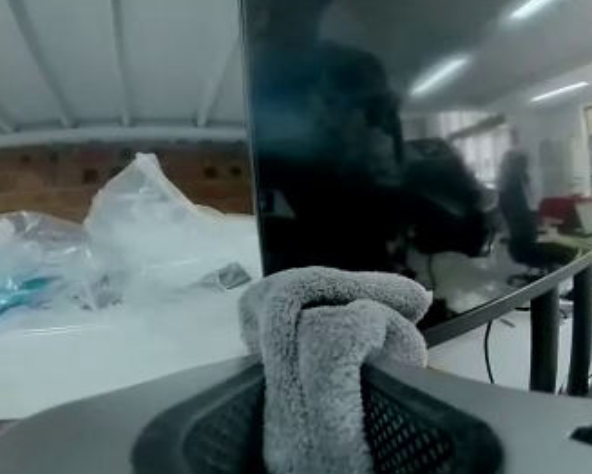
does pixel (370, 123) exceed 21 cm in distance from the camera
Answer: no
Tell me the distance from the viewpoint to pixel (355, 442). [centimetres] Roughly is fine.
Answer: Estimated at 9 cm.
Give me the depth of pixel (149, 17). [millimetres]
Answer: Estimated at 304 mm.
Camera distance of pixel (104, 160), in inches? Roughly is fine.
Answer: Looks like 25 in.
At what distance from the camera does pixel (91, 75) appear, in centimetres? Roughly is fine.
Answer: I'd estimate 41 cm.
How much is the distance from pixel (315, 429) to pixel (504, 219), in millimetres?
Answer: It's about 199 mm.
